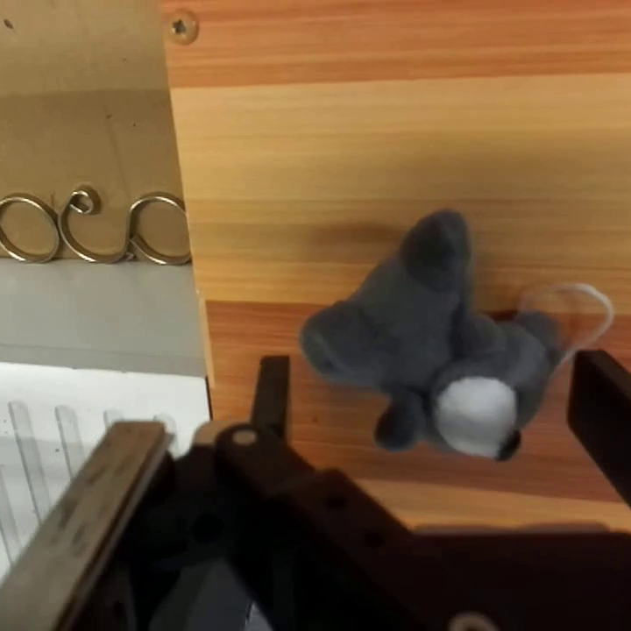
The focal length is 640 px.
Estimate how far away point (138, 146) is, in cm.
28.4
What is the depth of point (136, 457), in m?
0.111
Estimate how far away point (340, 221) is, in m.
0.173
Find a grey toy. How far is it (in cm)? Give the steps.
Pixel: (401, 343)
Edges: (370, 273), (518, 443)
Apparent size = √((518 - 370)² + (443 - 273)²) = 225 px
Physical size ≈ 5.6 cm
Distance = focal length × physical size / apparent size = 640 × 5.6 / 225 = 15.9 cm
